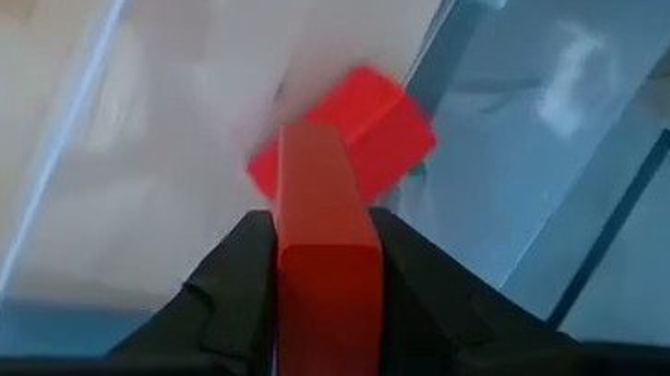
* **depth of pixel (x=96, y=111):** 7.7 inches
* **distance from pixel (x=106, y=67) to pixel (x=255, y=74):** 2.1 inches
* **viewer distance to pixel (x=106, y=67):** 7.4 inches
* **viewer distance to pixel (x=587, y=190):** 66.5 inches
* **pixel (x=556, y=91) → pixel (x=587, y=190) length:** 63.5 inches
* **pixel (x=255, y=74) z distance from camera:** 8.4 inches
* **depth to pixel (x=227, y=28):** 7.9 inches
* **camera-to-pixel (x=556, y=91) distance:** 7.6 inches
